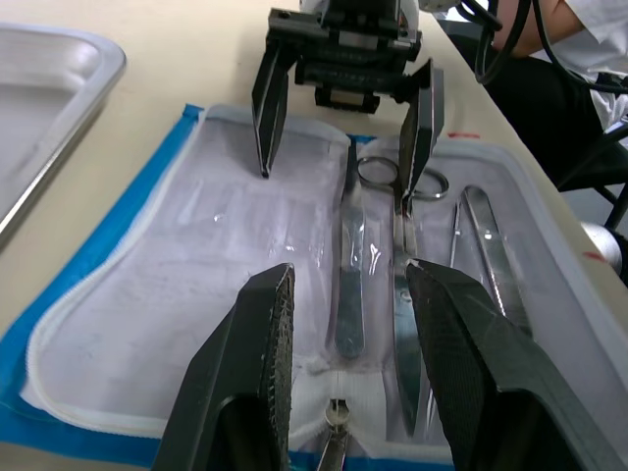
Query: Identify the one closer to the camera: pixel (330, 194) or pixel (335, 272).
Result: pixel (335, 272)
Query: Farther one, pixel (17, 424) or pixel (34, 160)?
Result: pixel (34, 160)
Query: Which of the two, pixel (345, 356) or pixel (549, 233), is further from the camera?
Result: pixel (549, 233)
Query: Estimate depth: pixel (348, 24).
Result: 18.0 cm
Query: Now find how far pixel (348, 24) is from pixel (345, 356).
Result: 15.1 cm
